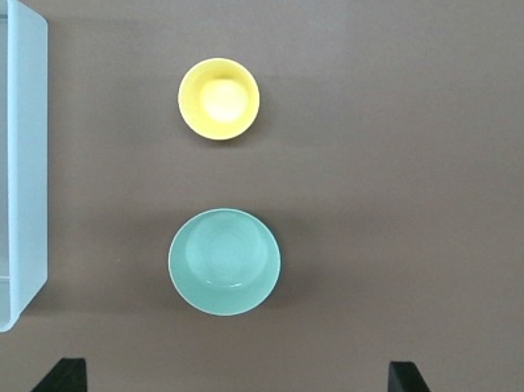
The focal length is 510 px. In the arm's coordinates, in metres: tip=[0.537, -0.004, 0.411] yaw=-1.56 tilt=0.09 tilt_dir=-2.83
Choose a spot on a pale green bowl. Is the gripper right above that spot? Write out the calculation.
Pale green bowl: at (223, 253)
Where the gripper would land: (253, 166)
Offset right in the picture ~ -0.038 m
Offset up in the picture ~ -0.102 m
Picture right, in the arm's axes = (cos(yaw), sin(yaw)) = (cos(-1.56), sin(-1.56)) = (0.011, -1.000)
Picture up, in the arm's axes = (-sin(yaw), cos(yaw)) = (1.000, 0.011)
Move = offset right * picture right + offset up * picture up = -0.038 * (0.011, -1.000) + (-0.102) * (1.000, 0.011) = (-0.102, 0.037) m
Goal = tip + move = (0.537, -0.004) + (-0.102, 0.037) = (0.435, 0.033) m
Distance to move = sqrt((-0.102)**2 + 0.037**2) = 0.109 m
Lined up (within 0.02 m)? 0.109 >= 0.02, so no
